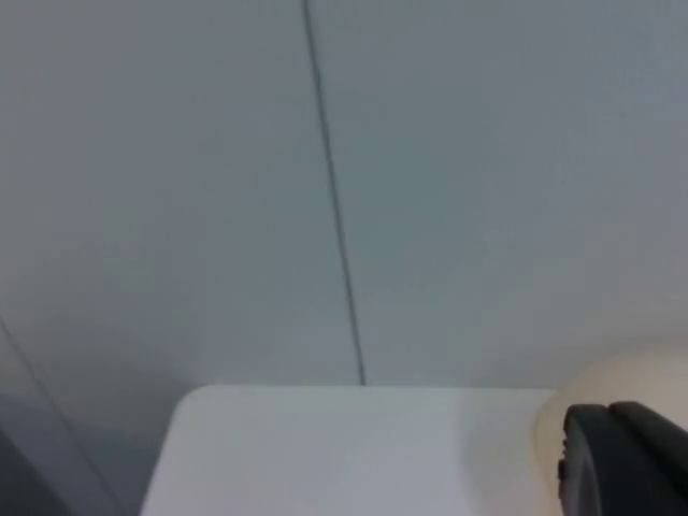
**Pick the farther one: the spot at pixel (519,263) or the spot at pixel (102,354). Use a full sentence.**
Depth comparison of the spot at pixel (519,263) and the spot at pixel (102,354): the farther is the spot at pixel (102,354).

**Guess how far the spot at pixel (206,412) is from the lens. Round it. Use a full sentence.**
In camera coordinates, the spot at pixel (206,412) has a depth of 30 inches.

**Report the point-to-point distance between the spot at pixel (191,180) and the spot at pixel (467,488). Round it. Use a full sentence.**
In the real scene, the spot at pixel (191,180) and the spot at pixel (467,488) are separated by 16 inches, point to point.

**Give me the depth of the spot at pixel (467,488). Round it. Use a full sentence.**
In camera coordinates, the spot at pixel (467,488) has a depth of 26 inches.

**Looking at this photo, what's the depth of the spot at pixel (191,180)? Round it. Use a full sentence.**
The spot at pixel (191,180) lies at roughly 23 inches from the camera.

**Find the real distance, not the image one, between the spot at pixel (254,99) and the spot at pixel (102,354). Round it. Use a full sentence.**
Taking depth into account, the spot at pixel (254,99) and the spot at pixel (102,354) are 15 inches apart.

**Would the spot at pixel (254,99) be more than 30 inches from the camera in this shot?**
No.

**If you measured straight from the spot at pixel (206,412) to the spot at pixel (519,263) with a ruler, what would you get? Round it. Use a full sentence.**
In the real scene, the spot at pixel (206,412) and the spot at pixel (519,263) are separated by 15 inches, point to point.

